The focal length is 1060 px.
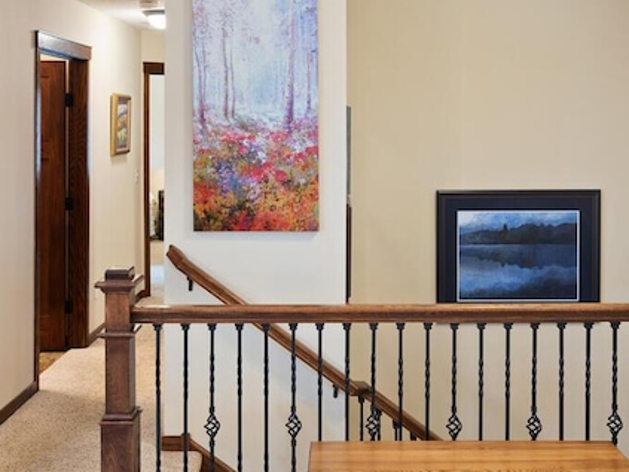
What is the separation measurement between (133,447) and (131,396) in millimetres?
160

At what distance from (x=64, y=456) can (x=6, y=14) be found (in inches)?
85.0

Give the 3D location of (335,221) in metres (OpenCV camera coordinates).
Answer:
(0.09, -0.07, 4.84)

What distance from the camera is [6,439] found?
5022 mm

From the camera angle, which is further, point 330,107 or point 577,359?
point 577,359

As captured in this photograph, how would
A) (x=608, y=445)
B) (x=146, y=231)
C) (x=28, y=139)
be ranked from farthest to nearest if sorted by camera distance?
(x=146, y=231) → (x=28, y=139) → (x=608, y=445)

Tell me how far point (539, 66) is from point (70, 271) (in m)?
3.30

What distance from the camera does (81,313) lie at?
7085mm

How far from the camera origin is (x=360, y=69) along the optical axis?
599cm

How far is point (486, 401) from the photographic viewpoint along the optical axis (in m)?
6.07

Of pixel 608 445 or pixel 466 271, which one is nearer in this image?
pixel 608 445

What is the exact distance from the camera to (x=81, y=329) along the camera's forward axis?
23.3ft

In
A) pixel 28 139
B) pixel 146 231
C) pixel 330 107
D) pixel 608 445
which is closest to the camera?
pixel 608 445

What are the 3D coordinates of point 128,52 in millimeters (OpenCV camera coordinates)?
(-1467, -1447, 8477)

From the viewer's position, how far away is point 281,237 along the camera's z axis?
4863 mm

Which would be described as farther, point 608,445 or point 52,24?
point 52,24

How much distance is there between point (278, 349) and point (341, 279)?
1.40ft

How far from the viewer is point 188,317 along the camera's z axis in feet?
11.1

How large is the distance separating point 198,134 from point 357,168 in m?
1.47

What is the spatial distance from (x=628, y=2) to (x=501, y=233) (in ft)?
4.88

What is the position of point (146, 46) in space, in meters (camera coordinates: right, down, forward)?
(-1.43, -1.61, 9.15)

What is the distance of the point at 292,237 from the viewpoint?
4.86 meters

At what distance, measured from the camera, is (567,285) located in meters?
6.06
